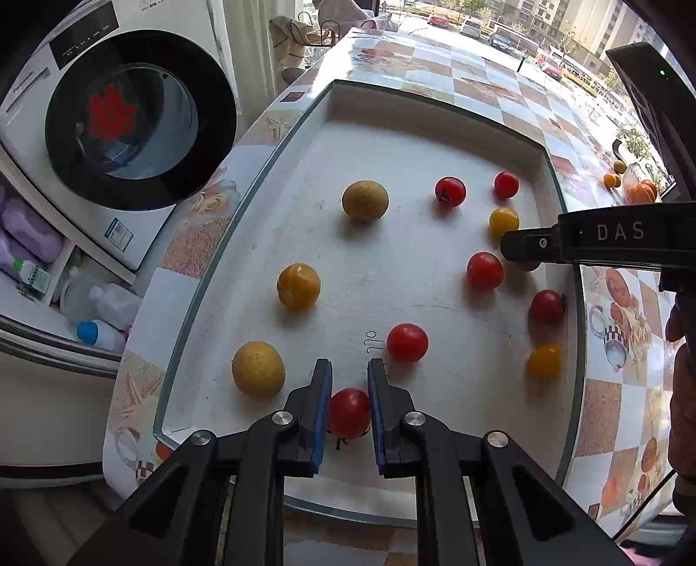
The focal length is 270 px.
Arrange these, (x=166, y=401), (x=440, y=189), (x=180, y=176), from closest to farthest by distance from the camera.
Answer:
(x=166, y=401)
(x=440, y=189)
(x=180, y=176)

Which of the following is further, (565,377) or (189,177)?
(189,177)

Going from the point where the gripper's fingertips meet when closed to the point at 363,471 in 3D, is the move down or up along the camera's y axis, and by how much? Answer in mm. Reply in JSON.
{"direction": "down", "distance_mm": 54}

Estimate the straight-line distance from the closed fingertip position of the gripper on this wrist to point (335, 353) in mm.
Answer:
12

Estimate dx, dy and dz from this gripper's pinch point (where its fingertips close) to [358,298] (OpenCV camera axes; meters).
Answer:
(0.005, -0.034, 0.017)

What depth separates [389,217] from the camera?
0.168m

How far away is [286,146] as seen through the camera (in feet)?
0.505

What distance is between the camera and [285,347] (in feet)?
0.449

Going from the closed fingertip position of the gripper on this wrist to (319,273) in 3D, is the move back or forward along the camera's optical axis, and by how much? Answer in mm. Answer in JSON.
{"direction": "forward", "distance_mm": 21}

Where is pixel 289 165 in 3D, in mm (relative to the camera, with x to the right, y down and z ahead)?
(-43, -93, 169)

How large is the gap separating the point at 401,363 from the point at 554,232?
108 millimetres

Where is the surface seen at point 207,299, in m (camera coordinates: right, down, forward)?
(-0.071, 0.001, 0.119)

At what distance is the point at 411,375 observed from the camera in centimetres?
13.4

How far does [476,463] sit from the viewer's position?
63 millimetres

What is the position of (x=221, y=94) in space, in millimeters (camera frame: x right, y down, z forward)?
(-237, -371, 343)

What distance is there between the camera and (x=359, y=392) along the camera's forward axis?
118 millimetres

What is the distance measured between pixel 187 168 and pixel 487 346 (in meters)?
0.658

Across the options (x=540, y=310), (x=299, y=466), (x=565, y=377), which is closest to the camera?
(x=299, y=466)

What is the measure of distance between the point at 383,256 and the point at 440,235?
0.140ft

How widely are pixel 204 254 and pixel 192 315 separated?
6.6 cm

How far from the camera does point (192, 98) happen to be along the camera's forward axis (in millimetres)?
330

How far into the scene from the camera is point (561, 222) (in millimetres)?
77

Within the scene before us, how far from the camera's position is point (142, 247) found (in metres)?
0.681

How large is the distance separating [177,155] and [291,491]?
67.3 centimetres

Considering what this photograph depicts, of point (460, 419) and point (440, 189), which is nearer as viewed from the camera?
point (460, 419)

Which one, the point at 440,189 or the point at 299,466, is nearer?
the point at 299,466

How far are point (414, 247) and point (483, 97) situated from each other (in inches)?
11.66
